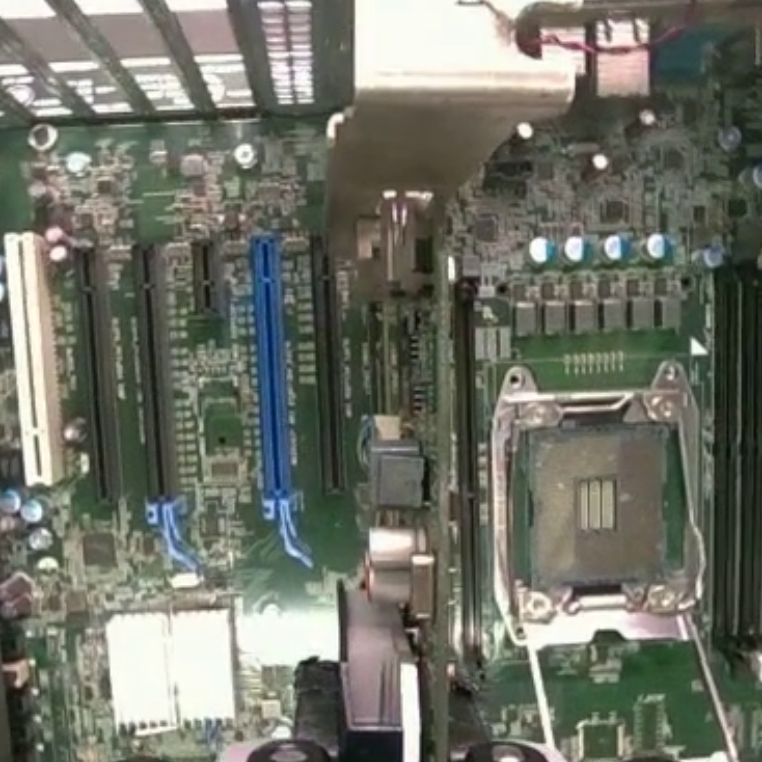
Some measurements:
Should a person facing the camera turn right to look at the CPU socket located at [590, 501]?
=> no
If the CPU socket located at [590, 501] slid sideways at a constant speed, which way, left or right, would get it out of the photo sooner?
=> right
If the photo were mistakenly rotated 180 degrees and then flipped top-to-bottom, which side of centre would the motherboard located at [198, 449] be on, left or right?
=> right
